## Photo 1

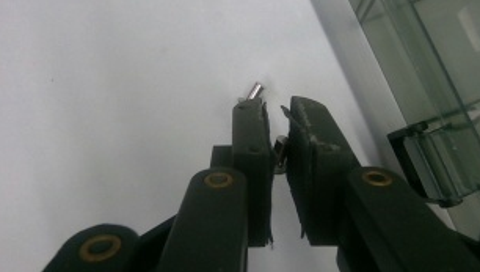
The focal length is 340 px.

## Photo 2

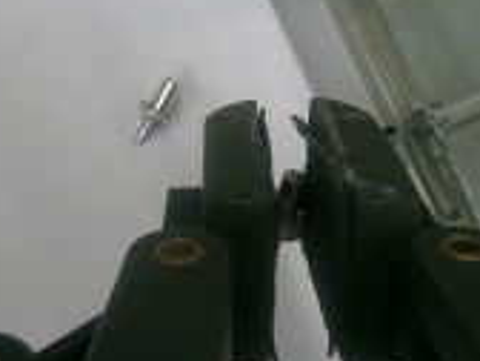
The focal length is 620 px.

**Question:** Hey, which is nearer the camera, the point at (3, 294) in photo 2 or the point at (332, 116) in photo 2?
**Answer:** point at (332, 116) in photo 2

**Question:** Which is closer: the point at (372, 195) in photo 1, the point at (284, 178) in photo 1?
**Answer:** point at (372, 195) in photo 1

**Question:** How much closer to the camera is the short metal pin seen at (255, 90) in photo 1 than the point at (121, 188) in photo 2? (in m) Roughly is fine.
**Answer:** 0.03

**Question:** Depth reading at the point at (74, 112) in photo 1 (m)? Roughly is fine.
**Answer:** 0.14

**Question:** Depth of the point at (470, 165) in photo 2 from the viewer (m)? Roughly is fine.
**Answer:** 0.16

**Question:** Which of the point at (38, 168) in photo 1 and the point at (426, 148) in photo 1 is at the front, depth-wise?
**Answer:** point at (426, 148) in photo 1

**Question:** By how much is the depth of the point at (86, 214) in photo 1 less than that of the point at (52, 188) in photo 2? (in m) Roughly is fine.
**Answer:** 0.03

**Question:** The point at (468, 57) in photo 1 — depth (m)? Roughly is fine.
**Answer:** 0.13

